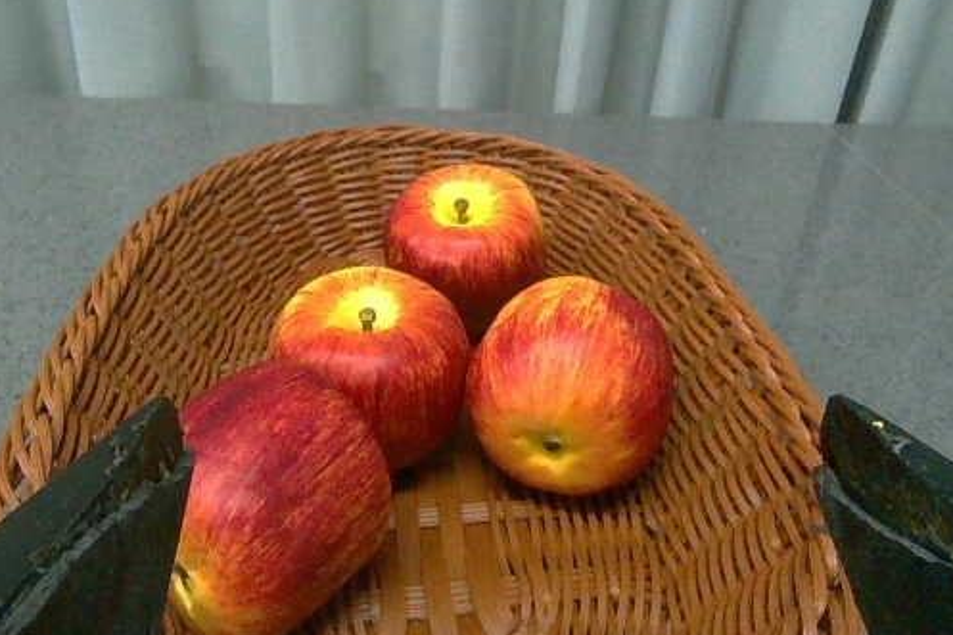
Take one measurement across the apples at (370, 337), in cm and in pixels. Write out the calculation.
Actual span ~ 6.9 cm
Endpoints: (311, 282), (458, 420)
Apparent span = sqrt((458 - 311)**2 + (420 - 282)**2) = 202 px
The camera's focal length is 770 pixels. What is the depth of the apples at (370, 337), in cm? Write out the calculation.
Depth = focal length * actual span / apparent span = 770 * 6.9 / 202 = 26.3 cm
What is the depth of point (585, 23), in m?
0.608
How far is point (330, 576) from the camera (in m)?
0.203
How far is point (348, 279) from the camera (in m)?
0.270
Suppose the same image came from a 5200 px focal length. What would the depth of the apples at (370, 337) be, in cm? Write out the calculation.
Depth = focal length * actual span / apparent span = 5200 * 6.9 / 202 = 177.6 cm
